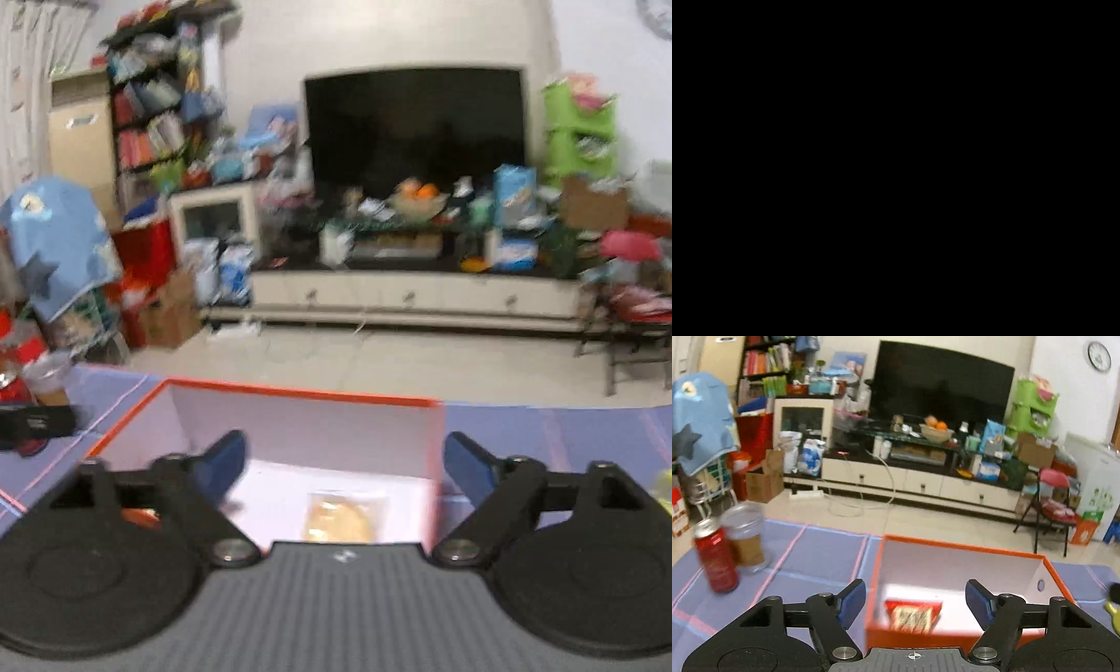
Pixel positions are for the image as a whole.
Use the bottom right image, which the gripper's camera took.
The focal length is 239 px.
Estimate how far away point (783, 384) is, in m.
1.41
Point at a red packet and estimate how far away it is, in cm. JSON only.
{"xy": [913, 615], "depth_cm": 31.6}
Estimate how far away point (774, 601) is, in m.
0.08
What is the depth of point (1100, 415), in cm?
172.9
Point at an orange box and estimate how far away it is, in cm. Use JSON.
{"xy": [964, 636], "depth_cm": 21.9}
